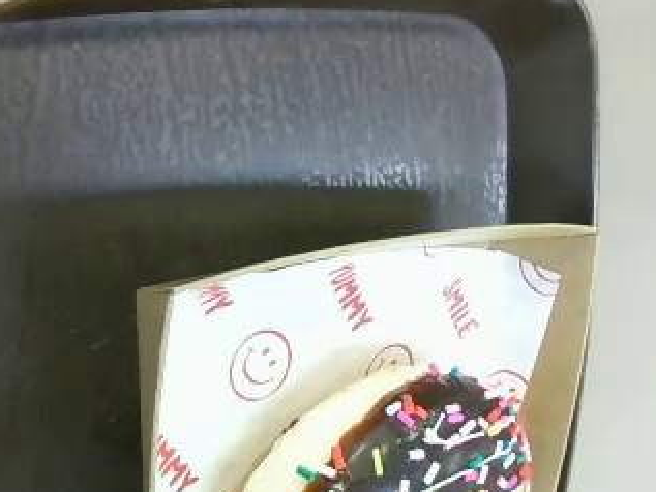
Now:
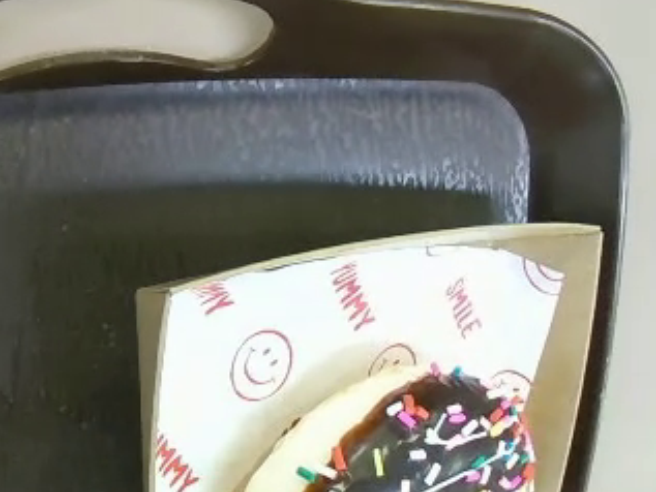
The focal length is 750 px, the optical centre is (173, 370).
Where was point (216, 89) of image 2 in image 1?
[215, 18]
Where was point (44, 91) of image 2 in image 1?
[53, 21]
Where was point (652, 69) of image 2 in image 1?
[619, 8]
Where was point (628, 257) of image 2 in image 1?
[605, 184]
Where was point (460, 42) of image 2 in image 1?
out of view
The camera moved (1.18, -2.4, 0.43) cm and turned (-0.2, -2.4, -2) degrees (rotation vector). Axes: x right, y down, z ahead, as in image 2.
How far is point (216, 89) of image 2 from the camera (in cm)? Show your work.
Same point in image 1: (215, 18)
Lens distortion: too large to triangulate
Estimated depth ≈ 18.7 cm
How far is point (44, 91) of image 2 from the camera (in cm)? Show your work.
Same point in image 1: (53, 21)
Lens distortion: too large to triangulate
Estimated depth ≈ 18.1 cm
